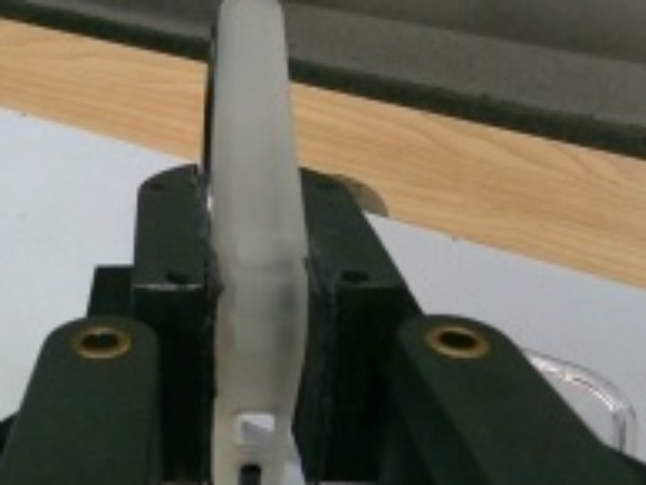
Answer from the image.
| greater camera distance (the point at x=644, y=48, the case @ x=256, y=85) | the point at x=644, y=48 |
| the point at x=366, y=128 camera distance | 14.2 in |
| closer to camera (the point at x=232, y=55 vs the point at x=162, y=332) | the point at x=162, y=332 |
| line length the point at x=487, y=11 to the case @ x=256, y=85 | 62.0 in |
